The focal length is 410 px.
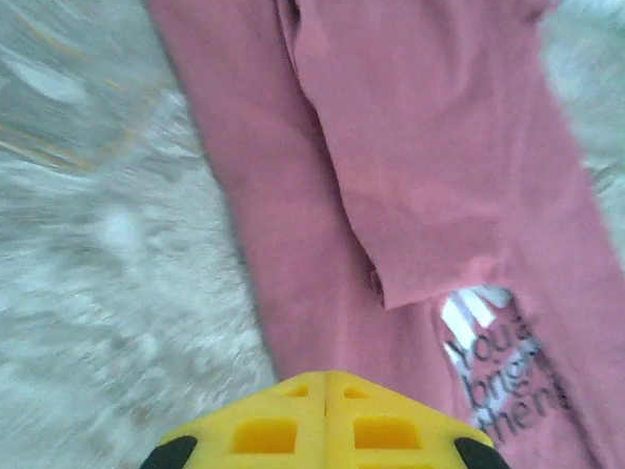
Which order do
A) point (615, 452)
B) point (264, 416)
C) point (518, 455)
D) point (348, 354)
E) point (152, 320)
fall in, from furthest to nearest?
1. point (615, 452)
2. point (518, 455)
3. point (348, 354)
4. point (152, 320)
5. point (264, 416)

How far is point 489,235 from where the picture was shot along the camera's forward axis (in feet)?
0.777

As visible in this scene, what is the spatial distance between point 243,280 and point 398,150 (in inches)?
4.33

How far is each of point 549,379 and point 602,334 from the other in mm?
56

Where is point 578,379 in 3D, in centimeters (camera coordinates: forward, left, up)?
(24.0, -15.8, -8.6)

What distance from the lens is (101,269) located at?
6.40 inches

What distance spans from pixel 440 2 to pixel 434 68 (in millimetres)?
51

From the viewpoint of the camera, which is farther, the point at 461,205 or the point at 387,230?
the point at 461,205

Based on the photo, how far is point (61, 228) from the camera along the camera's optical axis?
0.526 feet

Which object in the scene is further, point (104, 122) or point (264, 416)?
point (104, 122)

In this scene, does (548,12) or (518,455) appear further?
(548,12)

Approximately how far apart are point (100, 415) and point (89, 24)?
16.2 centimetres

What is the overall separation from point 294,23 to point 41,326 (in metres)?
0.181

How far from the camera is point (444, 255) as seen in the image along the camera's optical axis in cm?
21.6

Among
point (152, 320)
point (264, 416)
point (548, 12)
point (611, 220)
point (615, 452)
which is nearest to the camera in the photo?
point (264, 416)

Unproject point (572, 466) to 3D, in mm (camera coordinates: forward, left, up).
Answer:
(225, -146, -130)

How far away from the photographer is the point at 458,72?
0.836 ft

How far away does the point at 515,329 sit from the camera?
230 mm

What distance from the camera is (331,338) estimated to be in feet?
0.623

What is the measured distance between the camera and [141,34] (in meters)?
0.188

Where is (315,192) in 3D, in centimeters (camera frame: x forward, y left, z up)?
(20.2, -0.1, 2.0)

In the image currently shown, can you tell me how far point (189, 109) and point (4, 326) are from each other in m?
0.113

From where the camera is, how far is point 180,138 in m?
0.184
